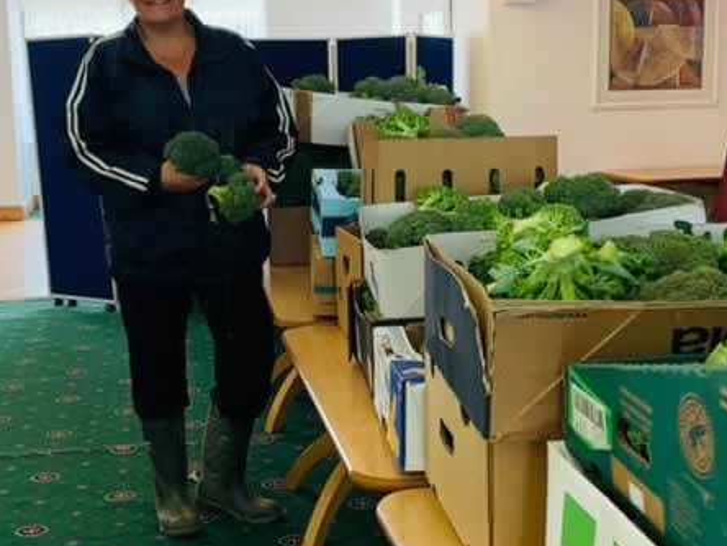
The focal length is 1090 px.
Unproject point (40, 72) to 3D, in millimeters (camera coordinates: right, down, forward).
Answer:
(-1593, -985, 5380)

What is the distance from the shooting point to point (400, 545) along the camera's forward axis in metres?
1.54

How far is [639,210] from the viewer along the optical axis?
7.47 ft

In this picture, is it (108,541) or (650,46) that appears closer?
(108,541)

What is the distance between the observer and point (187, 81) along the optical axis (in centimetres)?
259

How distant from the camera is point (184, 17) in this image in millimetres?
2598

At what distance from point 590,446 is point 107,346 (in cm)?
398

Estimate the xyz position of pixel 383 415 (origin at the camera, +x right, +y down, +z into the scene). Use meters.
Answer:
(0.04, 0.26, 1.97)

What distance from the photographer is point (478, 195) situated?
2.71 metres

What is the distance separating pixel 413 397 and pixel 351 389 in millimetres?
524

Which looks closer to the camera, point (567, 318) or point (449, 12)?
point (567, 318)

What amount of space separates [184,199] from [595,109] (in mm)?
3788

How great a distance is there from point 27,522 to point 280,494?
709 millimetres

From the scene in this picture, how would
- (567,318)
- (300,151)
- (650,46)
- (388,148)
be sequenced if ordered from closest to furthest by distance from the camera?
(567,318) < (388,148) < (300,151) < (650,46)

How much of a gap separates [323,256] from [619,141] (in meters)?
3.51

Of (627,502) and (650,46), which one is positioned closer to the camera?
(627,502)

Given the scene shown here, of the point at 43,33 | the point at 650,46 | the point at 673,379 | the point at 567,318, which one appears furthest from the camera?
the point at 43,33

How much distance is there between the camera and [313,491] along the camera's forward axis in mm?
3210

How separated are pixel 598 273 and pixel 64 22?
29.6 feet

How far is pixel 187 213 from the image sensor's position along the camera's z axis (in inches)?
100

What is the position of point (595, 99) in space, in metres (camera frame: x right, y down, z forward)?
(1.25, -0.93, 5.84)

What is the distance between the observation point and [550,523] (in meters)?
1.26

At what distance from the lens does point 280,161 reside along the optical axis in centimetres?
268
